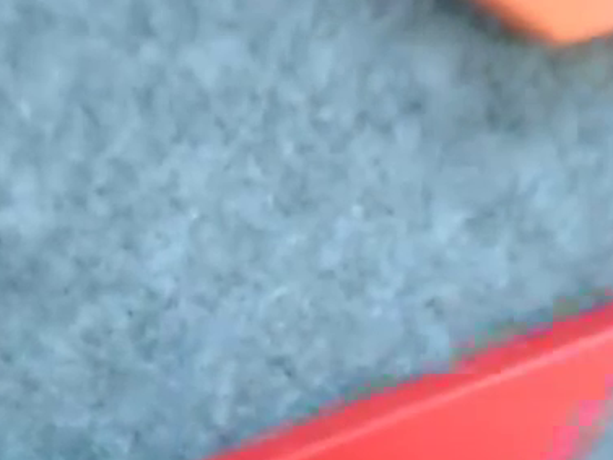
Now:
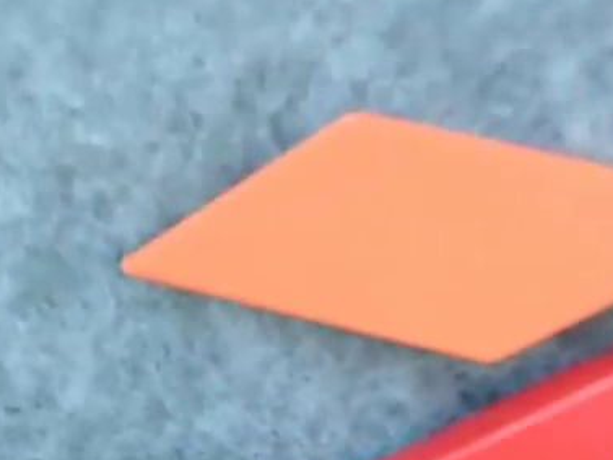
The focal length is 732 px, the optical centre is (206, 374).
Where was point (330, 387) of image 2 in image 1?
[357, 55]
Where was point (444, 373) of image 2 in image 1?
[483, 76]
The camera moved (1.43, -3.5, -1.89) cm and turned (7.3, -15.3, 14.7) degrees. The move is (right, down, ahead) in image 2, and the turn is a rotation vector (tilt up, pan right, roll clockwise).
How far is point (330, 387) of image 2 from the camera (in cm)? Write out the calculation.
In image 1: (357, 55)
Lens distortion: small
Without the rotation = (357, 55) rotated by (-7.3, 15.3, -14.7) degrees = (482, 87)
Disparity in y = 87 - 387 = -300 px
Pixels from centre = 87 - 374 = -287 px
Depth = (focal length × move down - pixels from centre × move ahead) / disparity = (732 × (-3.5) - (-287) × (-1.89)) / (-300) = (-2562 - 542.43) / (-300) = -3104.43 / (-300) = 10.3 cm
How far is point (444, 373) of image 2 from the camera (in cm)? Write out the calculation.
In image 1: (483, 76)
Lens distortion: small
Without the rotation = (483, 76) rotated by (-7.3, 15.3, -14.7) degrees = (627, 58)
Disparity in y = 58 - 373 = -315 px
Pixels from centre = 58 - 374 = -316 px
Depth = (focal length × move down - pixels from centre × move ahead) / disparity = (732 × (-3.5) - (-316) × (-1.89)) / (-315) = (-2562 - 597.24) / (-315) = -3159.24 / (-315) = 10.0 cm
